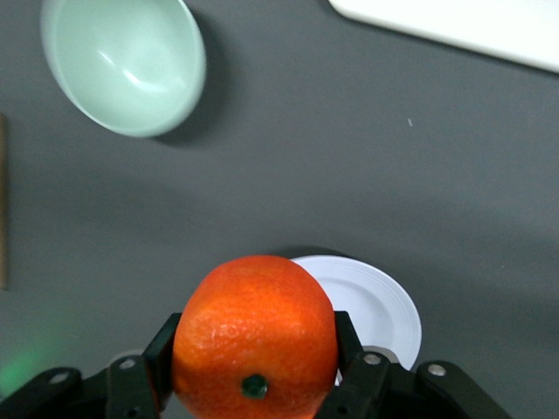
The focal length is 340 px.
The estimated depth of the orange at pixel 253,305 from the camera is 12 cm.
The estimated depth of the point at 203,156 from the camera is 37 cm.
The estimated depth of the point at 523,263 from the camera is 38 cm.
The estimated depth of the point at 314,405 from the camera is 12 cm.
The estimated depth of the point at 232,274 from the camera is 13 cm.
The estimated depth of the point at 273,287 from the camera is 13 cm.
